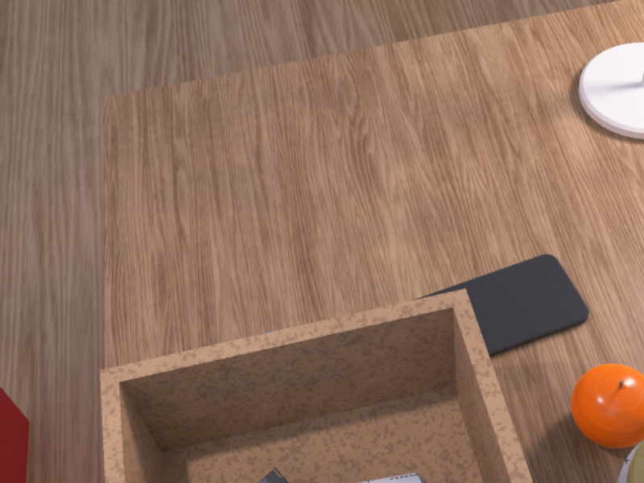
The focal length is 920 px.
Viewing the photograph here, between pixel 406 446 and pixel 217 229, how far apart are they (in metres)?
0.277

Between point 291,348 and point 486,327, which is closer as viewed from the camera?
point 291,348

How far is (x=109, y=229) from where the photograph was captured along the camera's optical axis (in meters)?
0.868

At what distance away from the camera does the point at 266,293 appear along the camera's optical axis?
0.804 m

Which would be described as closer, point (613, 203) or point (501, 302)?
point (501, 302)

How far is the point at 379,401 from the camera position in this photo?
2.371 ft

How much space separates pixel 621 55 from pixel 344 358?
1.506 ft

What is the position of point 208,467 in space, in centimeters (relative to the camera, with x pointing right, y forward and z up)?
(-8.8, 71.0, -17.4)

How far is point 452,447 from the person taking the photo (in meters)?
0.697

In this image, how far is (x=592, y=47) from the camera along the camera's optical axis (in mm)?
940

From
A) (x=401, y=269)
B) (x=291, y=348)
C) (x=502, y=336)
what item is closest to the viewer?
(x=291, y=348)

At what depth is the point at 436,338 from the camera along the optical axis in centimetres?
66.3

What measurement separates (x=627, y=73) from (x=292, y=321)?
16.18 inches

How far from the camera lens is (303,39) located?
2009 millimetres

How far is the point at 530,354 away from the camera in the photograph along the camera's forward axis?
73.9 centimetres

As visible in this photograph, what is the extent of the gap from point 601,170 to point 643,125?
2.35 inches

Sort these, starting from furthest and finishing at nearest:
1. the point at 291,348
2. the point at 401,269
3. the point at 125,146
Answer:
1. the point at 125,146
2. the point at 401,269
3. the point at 291,348

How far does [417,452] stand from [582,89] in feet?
1.325

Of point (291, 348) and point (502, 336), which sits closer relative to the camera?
point (291, 348)

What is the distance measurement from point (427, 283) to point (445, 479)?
0.177 meters

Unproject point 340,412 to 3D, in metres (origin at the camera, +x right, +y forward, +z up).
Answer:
(0.015, 0.725, -0.135)

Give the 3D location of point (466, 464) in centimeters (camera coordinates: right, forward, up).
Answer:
(10.8, 68.8, -16.6)

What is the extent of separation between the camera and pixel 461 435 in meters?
0.701
